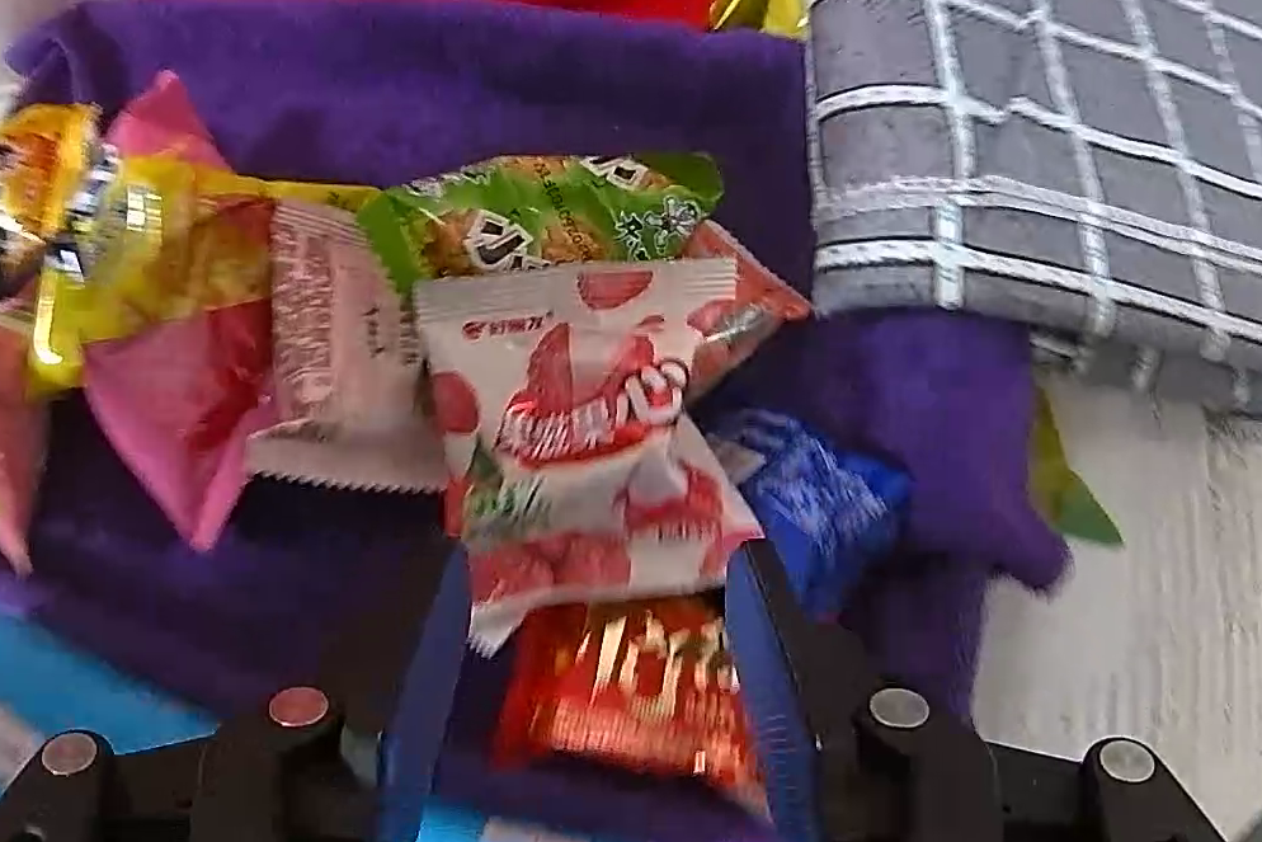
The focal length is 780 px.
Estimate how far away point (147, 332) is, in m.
0.167
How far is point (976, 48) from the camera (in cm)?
18.3
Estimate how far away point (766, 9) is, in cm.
22.9
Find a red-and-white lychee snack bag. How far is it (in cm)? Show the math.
Location: (585, 489)
Endpoints: (573, 266), (612, 599)
Size in pixels = sqrt((612 - 573)**2 + (599 - 266)**2) = 335 px
Physical size ~ 6.9 cm
Distance = focal length * physical size / size in pixels = 780 * 6.9 / 335 = 16.1 cm
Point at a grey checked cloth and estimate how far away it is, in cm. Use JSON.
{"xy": [1115, 59], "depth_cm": 18.7}
